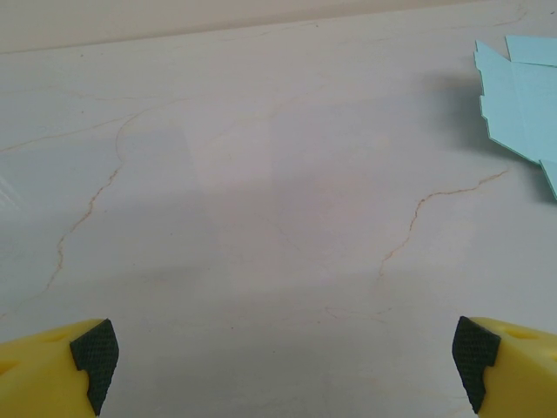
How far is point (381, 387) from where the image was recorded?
0.147m

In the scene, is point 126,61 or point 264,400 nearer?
point 264,400

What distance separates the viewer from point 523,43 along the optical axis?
0.931 ft

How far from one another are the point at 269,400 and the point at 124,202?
152 millimetres

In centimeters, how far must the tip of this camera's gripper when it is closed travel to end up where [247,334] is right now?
7.7

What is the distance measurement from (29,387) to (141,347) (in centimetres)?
10.5

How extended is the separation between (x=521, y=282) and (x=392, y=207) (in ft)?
0.252

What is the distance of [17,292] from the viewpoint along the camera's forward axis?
0.606 ft

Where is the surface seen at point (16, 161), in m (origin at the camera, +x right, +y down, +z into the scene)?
(-0.200, -0.036, 0.257)

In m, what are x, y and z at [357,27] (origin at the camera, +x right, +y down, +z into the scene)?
(0.088, -0.204, 0.384)

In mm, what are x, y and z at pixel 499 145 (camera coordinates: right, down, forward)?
(159, -45, 245)

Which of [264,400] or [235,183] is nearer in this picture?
[264,400]

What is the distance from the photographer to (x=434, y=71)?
315 mm

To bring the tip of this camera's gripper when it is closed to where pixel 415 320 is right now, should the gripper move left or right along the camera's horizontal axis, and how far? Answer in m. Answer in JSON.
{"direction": "right", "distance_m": 0.065}

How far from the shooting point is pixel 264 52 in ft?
1.157

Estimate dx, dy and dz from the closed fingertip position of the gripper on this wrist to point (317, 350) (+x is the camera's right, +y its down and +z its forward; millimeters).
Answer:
(16, 31, 65)

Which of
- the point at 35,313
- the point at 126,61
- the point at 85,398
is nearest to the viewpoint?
the point at 85,398

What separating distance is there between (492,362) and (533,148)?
0.685ft

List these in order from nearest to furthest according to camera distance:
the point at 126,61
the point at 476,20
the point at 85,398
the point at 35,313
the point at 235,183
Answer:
the point at 85,398
the point at 35,313
the point at 235,183
the point at 126,61
the point at 476,20

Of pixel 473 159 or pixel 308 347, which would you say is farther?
pixel 473 159

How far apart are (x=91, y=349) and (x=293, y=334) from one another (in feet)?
0.326

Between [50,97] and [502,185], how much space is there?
379 mm

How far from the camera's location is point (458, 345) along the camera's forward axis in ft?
0.302

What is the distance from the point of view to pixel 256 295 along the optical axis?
17.8cm

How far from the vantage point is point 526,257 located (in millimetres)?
185

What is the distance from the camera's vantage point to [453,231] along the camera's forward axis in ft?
0.651

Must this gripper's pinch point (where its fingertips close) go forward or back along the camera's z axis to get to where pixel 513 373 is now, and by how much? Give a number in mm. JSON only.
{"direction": "back", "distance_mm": 22}
